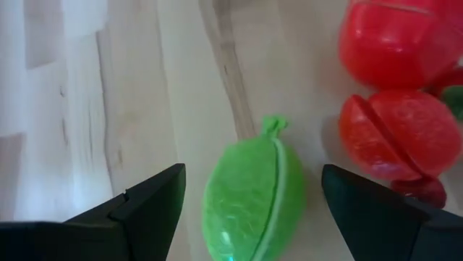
If I'm looking through this camera, how far away is the green fruit at column 255, row 194?
[A] 313 mm
[B] 60 mm
[C] 180 mm
[D] 104 mm
[D] 104 mm
How far must the end effector travel sideways and vertically to aim directly at the green fruit at column 255, row 194 (millimeters)?
Left 1 mm, down 6 mm.
